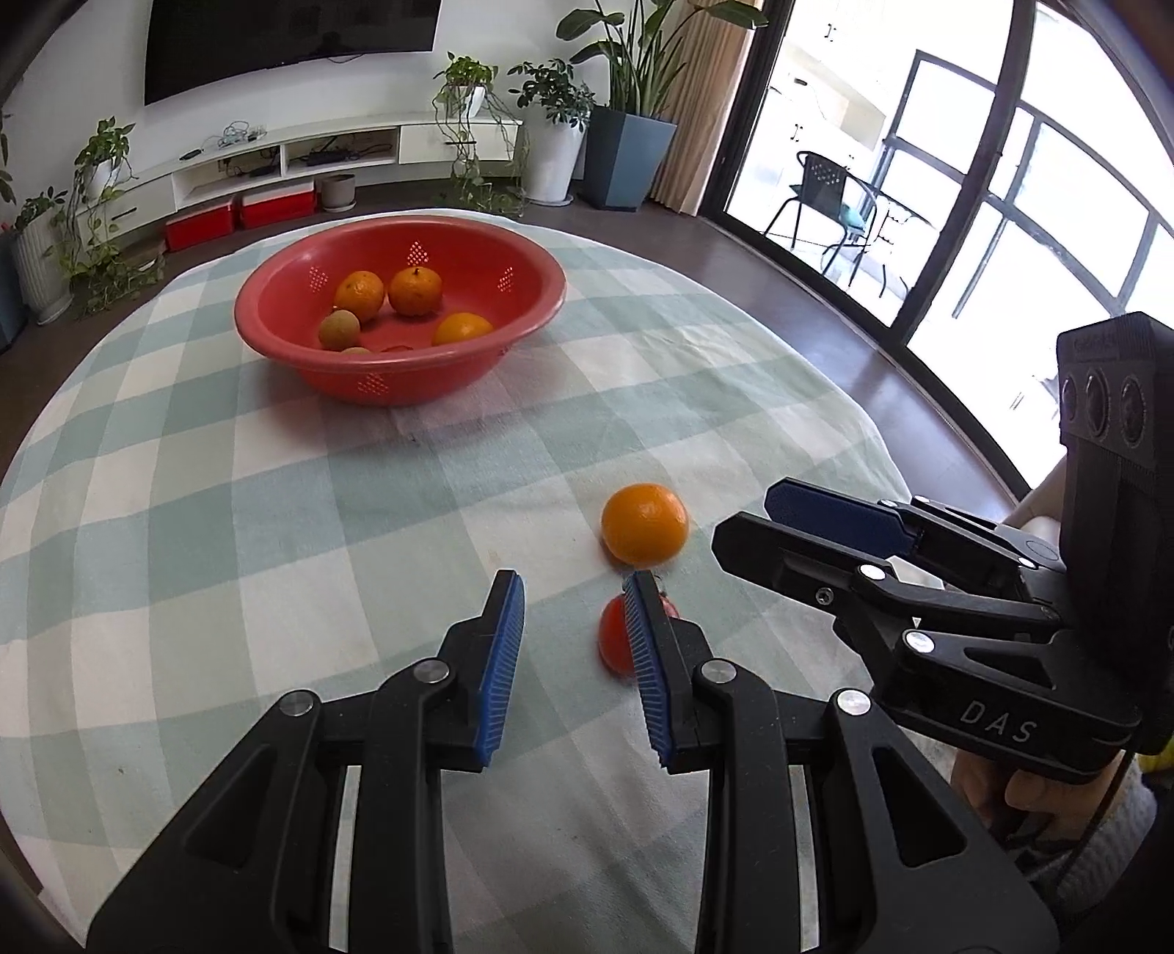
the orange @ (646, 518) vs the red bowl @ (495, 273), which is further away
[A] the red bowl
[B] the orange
A
